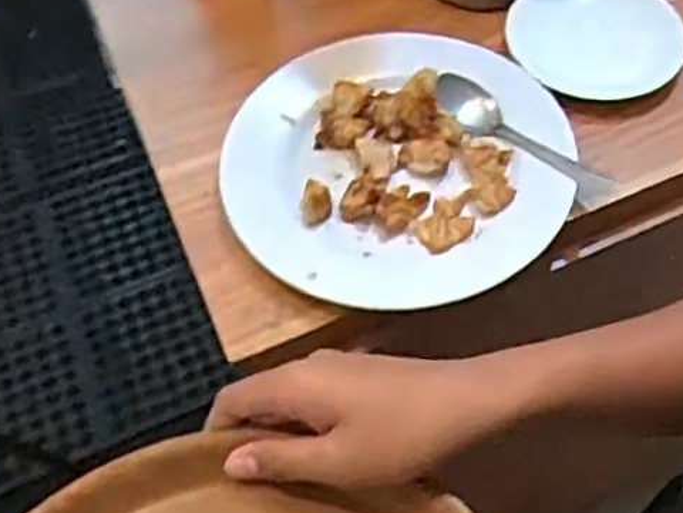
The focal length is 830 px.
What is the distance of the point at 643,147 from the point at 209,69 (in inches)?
14.49

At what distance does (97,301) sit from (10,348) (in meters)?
0.17

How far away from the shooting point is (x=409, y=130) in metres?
0.61

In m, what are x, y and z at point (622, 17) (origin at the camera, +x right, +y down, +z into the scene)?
(0.237, -0.203, 0.663)

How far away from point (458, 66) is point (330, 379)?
0.34m

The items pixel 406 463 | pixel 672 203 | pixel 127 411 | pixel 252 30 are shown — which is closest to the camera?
pixel 406 463

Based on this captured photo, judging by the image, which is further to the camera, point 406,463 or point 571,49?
point 571,49

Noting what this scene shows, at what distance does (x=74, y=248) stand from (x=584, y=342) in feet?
5.16

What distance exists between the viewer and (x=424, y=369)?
1.425 feet

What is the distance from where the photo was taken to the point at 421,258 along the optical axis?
575mm

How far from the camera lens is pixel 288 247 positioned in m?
0.57

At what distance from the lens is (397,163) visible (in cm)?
62.3

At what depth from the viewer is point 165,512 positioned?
0.45 metres

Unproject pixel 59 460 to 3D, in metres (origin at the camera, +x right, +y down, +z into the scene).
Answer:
(-0.470, 0.349, 1.558)

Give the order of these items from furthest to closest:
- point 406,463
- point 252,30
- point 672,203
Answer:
point 252,30
point 672,203
point 406,463

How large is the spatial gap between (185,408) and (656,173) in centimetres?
124.0

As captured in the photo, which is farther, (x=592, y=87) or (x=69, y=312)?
(x=69, y=312)

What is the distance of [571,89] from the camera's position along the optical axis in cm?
68.0

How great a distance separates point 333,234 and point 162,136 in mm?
160

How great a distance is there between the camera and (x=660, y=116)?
2.025 ft

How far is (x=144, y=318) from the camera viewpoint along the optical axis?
1.72 meters

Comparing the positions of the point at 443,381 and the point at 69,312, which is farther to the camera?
the point at 69,312

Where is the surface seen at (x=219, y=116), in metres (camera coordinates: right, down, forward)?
(-0.090, -0.109, 0.669)
